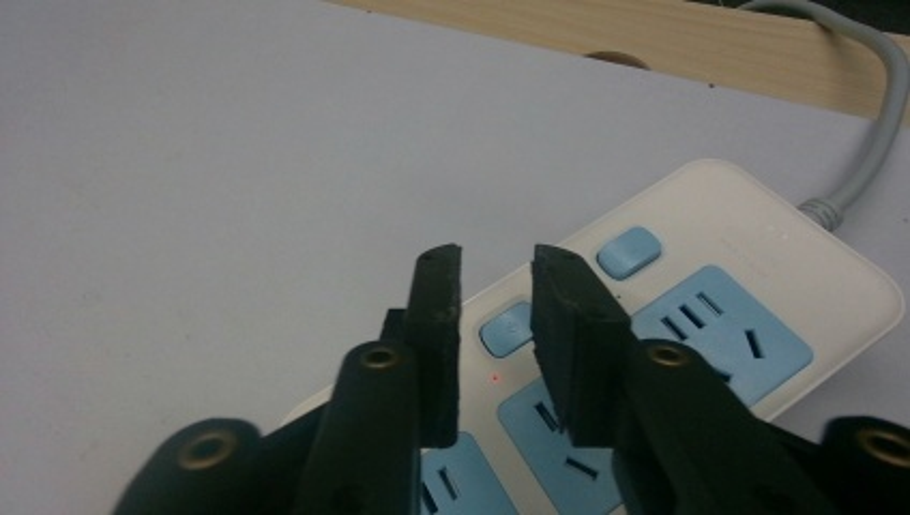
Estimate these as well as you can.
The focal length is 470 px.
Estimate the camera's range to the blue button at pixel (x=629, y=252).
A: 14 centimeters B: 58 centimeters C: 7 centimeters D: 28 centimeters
A
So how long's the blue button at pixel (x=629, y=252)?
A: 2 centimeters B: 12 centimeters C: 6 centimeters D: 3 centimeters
A
